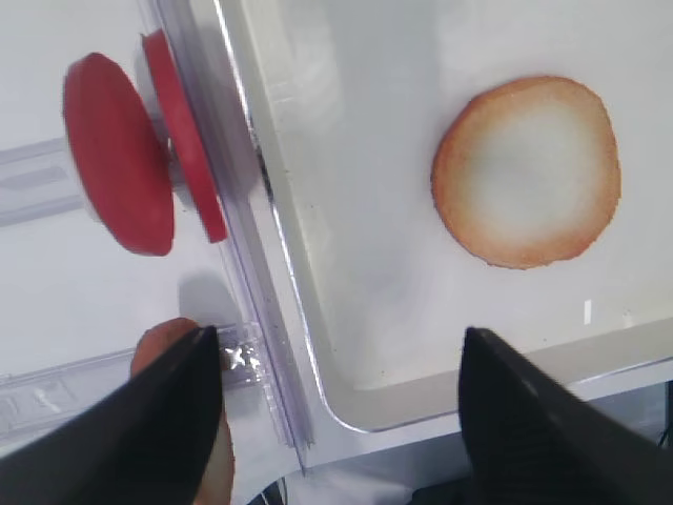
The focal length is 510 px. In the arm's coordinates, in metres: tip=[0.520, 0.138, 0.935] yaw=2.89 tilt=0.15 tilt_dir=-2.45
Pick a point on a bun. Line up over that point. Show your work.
Bun: at (527, 178)
Going straight down, the gripper lands at: (310, 210)
Error right in the image ≈ 0.108 m
Error up in the image ≈ 0.017 m
Image right, in the arm's axes = (cos(yaw), sin(yaw)) = (cos(2.89), sin(2.89)) = (-0.969, 0.249)
Image up, in the arm's axes = (-sin(yaw), cos(yaw)) = (-0.249, -0.969)
Move = error right × image right + error up × image up = 0.108 × (-0.969, 0.249) + 0.017 × (-0.249, -0.969) = (-0.109, 0.010) m
Target = tip + move = (0.520, 0.138) + (-0.109, 0.010) = (0.411, 0.148) m
Distance to move = √((-0.109)² + 0.010²) = 0.109 m
Lined up to begin with (within 0.02 m)? 0.109 ≥ 0.02, so no
